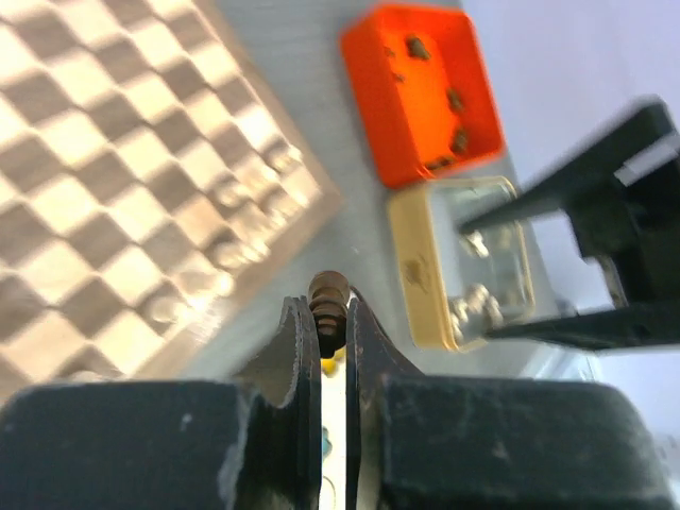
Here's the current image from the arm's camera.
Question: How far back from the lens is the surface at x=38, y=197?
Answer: 9.7in

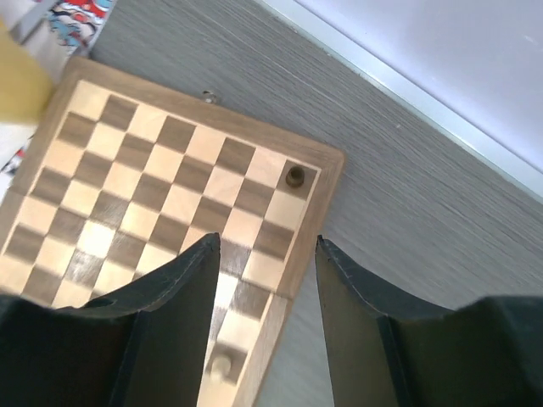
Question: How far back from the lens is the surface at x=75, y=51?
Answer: 12.9in

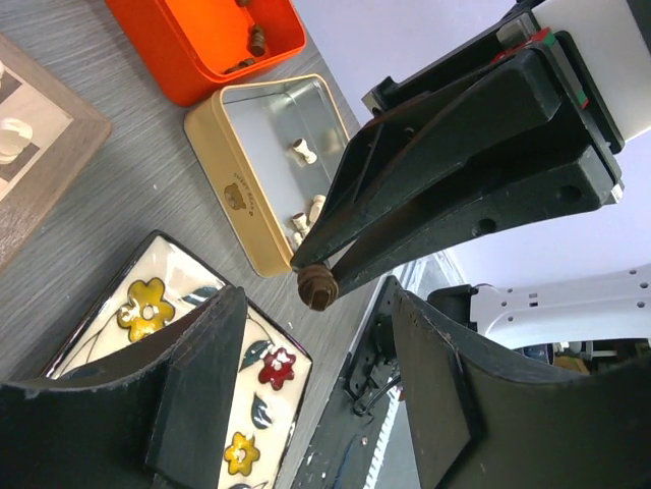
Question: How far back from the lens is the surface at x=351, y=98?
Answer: 25.6in

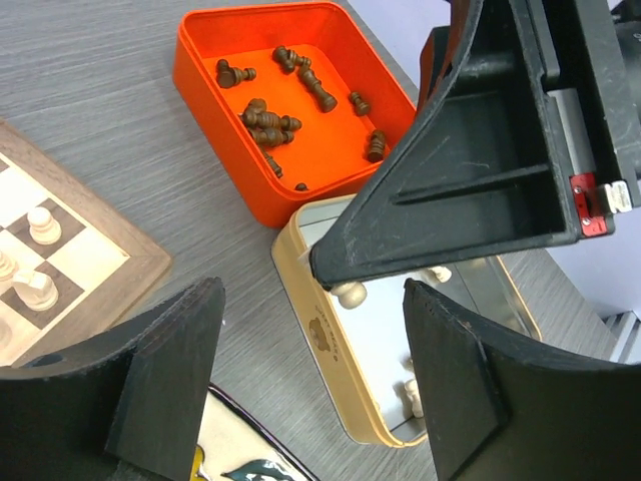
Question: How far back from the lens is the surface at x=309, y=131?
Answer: 15.5in

